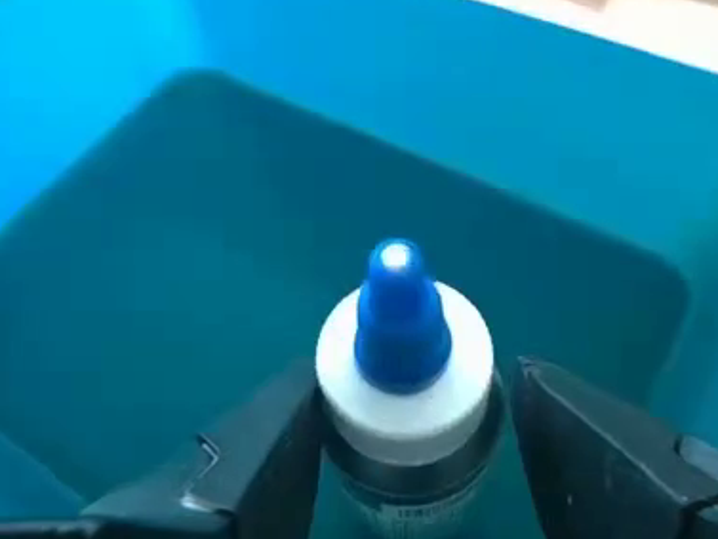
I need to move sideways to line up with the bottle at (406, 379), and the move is 6mm to the left.
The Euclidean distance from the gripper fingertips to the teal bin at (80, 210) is 187mm.
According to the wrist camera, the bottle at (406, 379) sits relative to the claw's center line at 12mm up.
